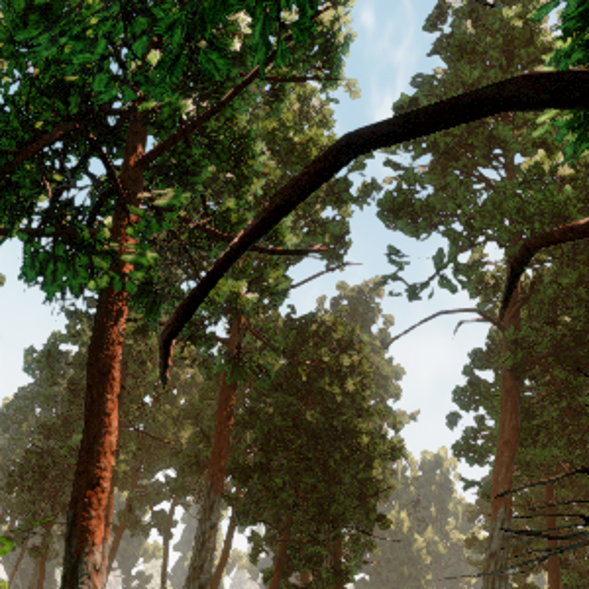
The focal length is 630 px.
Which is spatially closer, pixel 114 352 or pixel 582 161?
pixel 114 352

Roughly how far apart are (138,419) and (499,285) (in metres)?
33.2

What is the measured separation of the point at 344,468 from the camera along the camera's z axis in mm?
32325

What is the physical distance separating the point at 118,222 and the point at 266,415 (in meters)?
22.4

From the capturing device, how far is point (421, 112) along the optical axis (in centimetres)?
264

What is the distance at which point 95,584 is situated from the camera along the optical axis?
32.6 ft

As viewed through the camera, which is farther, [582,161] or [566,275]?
[566,275]

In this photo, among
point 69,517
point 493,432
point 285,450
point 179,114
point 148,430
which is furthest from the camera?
point 148,430

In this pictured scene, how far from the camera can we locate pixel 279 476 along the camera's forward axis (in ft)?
103

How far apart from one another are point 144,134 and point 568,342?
22.8 meters

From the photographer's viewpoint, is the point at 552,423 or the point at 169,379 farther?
the point at 169,379

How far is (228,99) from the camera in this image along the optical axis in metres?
14.5

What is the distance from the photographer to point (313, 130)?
31884 millimetres

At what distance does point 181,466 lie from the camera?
42727 millimetres

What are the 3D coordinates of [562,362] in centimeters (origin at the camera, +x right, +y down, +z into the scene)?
(1188, 336, 3225)

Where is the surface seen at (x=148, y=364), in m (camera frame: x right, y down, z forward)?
(-12.84, 6.12, 52.67)

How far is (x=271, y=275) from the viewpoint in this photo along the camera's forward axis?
25.3 m

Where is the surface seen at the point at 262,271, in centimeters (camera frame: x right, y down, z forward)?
(-168, -91, 2857)

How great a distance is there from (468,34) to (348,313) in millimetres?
36465

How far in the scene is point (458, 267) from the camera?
29.2 metres

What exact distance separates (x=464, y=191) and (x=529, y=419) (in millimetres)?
11062

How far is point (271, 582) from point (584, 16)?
105 feet

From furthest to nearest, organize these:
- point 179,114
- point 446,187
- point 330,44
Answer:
point 446,187 → point 330,44 → point 179,114
